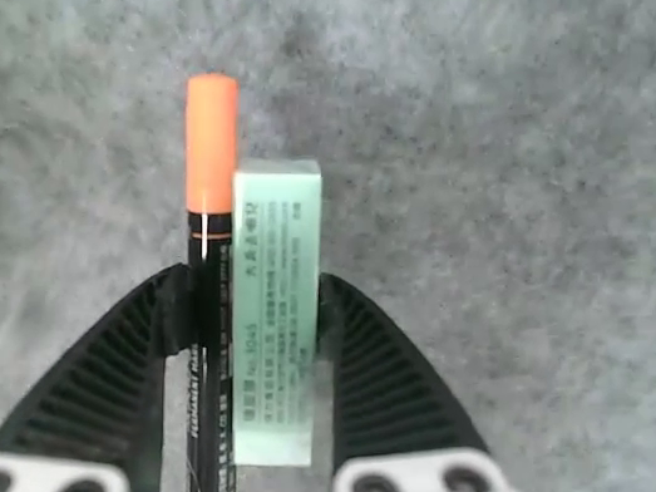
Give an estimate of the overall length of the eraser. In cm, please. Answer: 6.6 centimetres
